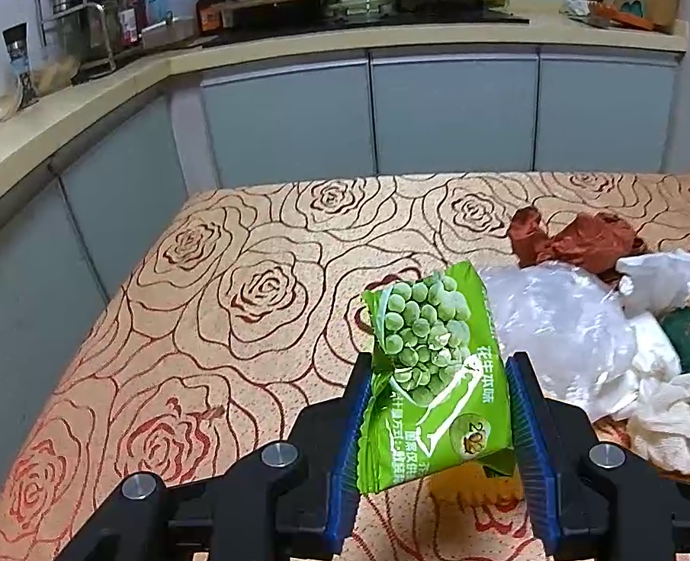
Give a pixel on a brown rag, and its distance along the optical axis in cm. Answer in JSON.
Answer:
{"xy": [572, 239], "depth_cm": 26.0}

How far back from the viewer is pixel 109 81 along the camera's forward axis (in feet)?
2.45

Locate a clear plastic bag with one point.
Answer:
[561, 319]

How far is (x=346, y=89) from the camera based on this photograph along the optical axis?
0.91m

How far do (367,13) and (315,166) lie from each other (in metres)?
0.43

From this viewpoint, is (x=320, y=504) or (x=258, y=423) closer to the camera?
(x=320, y=504)

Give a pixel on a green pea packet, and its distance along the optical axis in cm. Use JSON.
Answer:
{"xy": [437, 376], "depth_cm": 10.6}

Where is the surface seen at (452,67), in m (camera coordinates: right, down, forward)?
(0.207, -0.435, 0.871)

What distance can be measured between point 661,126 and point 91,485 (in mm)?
1235

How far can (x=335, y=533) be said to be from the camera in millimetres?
67

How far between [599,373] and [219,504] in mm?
161

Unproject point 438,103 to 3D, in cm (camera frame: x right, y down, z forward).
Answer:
(18.7, -36.9, 91.7)

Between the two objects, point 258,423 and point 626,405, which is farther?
point 258,423

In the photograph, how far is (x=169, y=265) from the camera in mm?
393

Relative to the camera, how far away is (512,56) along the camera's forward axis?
0.85 m

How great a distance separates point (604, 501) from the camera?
0.205 feet

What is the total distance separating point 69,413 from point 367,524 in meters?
0.21

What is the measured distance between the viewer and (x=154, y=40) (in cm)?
105.1

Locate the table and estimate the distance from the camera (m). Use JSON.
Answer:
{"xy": [226, 312], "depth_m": 0.330}

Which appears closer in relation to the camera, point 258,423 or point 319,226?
point 258,423

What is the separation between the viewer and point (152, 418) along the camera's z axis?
256 millimetres
